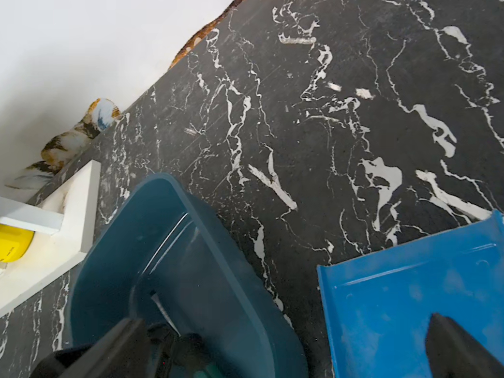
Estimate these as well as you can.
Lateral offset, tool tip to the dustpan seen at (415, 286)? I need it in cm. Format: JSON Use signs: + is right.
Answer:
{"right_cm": 8.5}
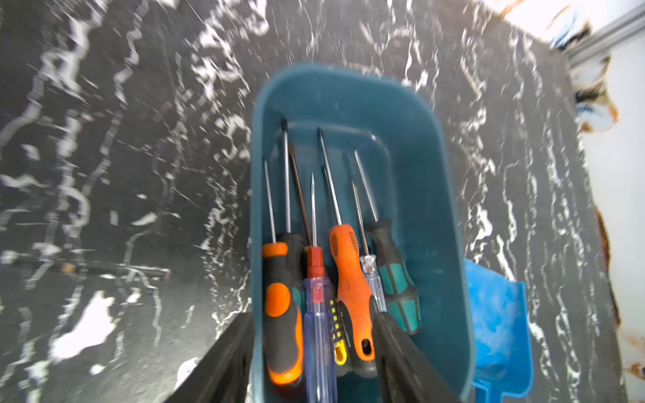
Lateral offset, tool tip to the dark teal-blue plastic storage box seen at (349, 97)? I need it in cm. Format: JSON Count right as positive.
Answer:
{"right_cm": 3.0}
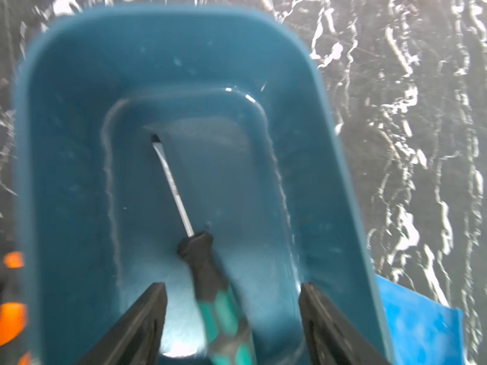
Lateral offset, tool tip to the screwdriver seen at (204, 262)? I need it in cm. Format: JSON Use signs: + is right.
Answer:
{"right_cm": -2.2}
